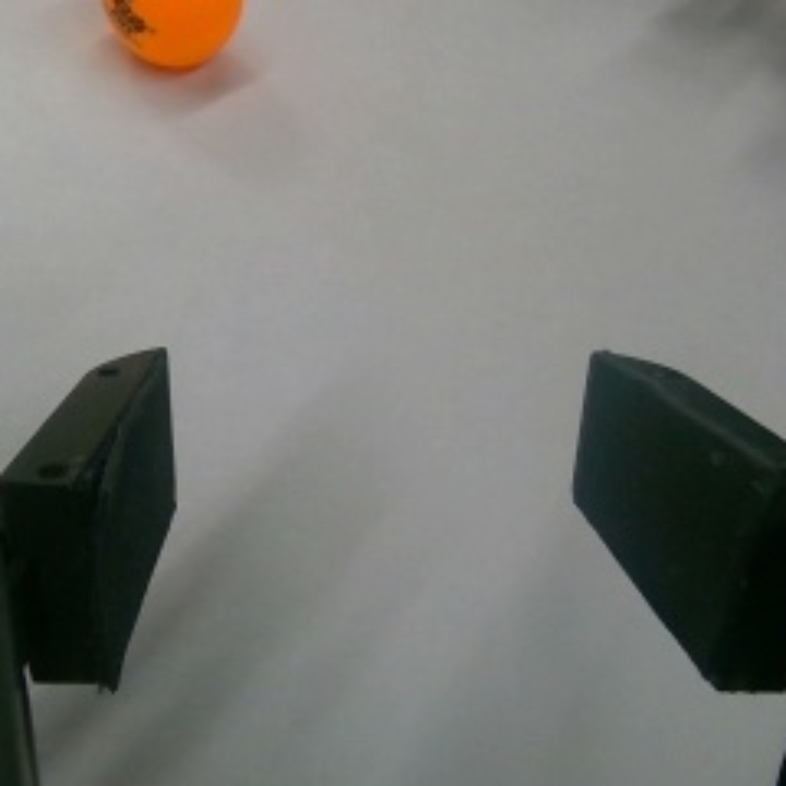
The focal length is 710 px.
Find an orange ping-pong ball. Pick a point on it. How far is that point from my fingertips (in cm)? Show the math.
Where the fingertips would meet: pixel (368, 405), depth ~ 11.2 cm
Orange ping-pong ball: pixel (185, 40), depth ~ 19.3 cm
Forward = object depth - fingertip depth = 19.3 - 11.2 = 8.1 cm
Right of the fingertips ~ -4.2 cm
Down from the fingertips ~ -9.8 cm
Straight-line distance = sqrt(forward**2 + right**2 + down**2) = sqrt(8.1**2 + (-4.2)**2 + (-9.8)**2) = 13.4 cm
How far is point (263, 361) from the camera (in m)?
0.163
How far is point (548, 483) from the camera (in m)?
0.163
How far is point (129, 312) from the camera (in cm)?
16.2
